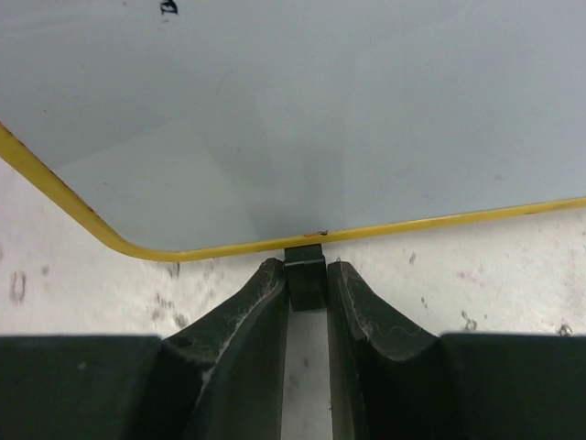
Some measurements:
Q1. Checking: how far is the spot at 157,203 from my camera right now?
A1. Roughly 10.9 cm

Q2. Given the spot at 195,197 and the spot at 291,258, return the one farther from the camera.
A2. The spot at 291,258

Q3. Say the depth of the spot at 86,220.
A3. Roughly 11.3 cm

Q4. Based on this photo, what's the distance between the spot at 291,258 and the spot at 302,203?
A4. Roughly 2.4 cm

Q5. Tell me how much more distant the spot at 35,228 is than the spot at 302,203.
A5. Roughly 4.6 cm

